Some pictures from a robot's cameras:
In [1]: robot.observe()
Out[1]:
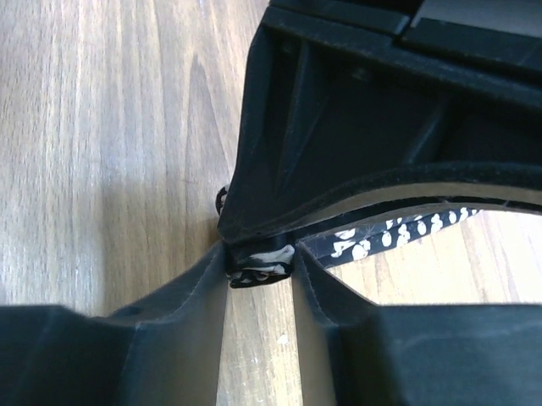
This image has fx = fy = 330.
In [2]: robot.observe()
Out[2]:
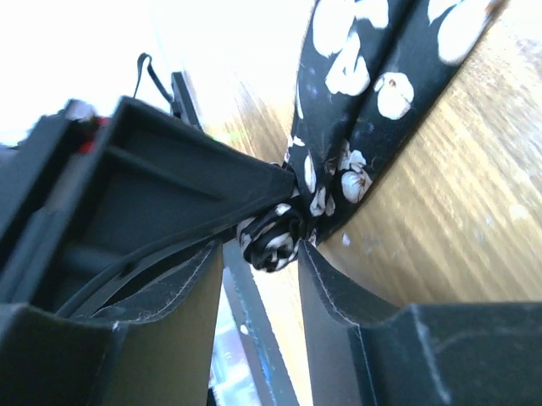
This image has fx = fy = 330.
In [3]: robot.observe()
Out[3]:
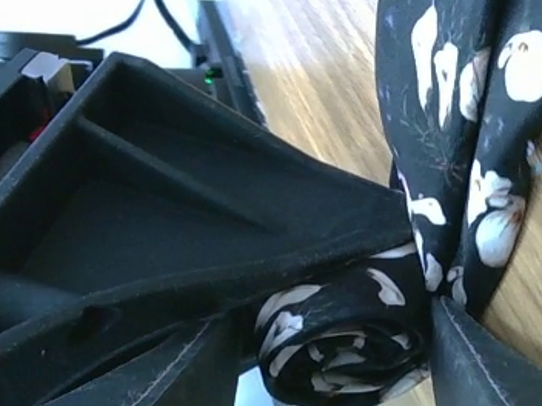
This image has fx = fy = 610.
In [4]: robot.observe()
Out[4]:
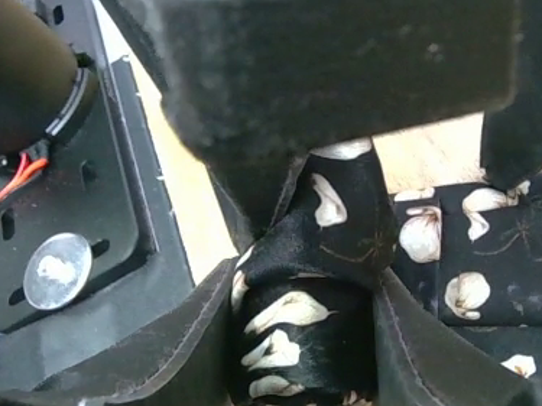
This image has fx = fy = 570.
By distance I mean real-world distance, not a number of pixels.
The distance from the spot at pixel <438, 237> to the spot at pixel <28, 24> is 17.8cm.
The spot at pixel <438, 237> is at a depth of 15.8cm.
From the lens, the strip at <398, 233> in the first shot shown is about 25.4cm away.
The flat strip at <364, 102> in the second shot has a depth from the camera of 9.9cm.
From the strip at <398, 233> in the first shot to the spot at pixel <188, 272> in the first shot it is 19.2cm.
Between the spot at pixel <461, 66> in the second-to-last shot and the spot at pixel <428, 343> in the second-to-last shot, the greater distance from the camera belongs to the spot at pixel <428, 343> in the second-to-last shot.
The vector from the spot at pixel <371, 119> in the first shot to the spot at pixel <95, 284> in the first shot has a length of 13.1cm.
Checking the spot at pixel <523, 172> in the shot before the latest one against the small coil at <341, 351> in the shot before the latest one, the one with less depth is the spot at pixel <523, 172> in the shot before the latest one.
